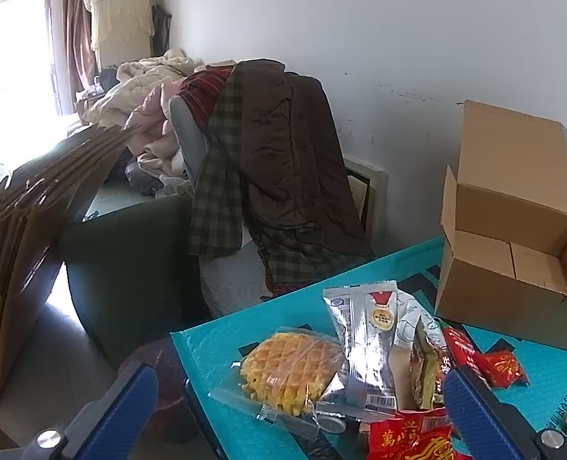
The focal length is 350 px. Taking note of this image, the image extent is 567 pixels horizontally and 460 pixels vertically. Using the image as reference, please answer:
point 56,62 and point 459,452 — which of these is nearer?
point 459,452

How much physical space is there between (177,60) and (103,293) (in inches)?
66.84

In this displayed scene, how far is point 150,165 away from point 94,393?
0.98 meters

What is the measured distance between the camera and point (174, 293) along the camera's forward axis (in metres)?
1.10

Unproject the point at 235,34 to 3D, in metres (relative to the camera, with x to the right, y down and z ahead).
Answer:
(-0.249, -0.999, 1.559)

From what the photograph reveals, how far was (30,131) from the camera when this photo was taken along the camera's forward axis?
2720 millimetres

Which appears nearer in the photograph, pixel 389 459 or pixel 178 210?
pixel 389 459

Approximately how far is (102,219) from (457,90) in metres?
1.00

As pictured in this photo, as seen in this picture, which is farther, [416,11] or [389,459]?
[416,11]

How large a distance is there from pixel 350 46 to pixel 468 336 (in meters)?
0.95

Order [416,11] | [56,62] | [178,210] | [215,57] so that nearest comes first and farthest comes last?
[416,11] → [178,210] → [215,57] → [56,62]

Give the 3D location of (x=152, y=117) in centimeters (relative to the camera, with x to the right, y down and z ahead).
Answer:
(-61.8, -54.6, 151.4)

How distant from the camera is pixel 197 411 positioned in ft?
0.92

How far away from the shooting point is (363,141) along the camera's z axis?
1.08m

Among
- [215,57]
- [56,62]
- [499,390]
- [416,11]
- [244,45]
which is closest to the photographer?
[499,390]

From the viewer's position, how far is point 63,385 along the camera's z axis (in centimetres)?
104.3

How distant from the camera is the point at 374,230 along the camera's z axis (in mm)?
1158

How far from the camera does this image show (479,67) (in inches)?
25.95

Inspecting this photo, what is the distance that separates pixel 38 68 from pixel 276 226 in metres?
3.28

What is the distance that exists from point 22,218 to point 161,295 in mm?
591

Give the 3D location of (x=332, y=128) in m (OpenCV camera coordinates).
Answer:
(0.140, -0.295, 0.974)

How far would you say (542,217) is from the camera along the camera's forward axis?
1.514 ft

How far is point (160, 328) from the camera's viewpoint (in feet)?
3.66
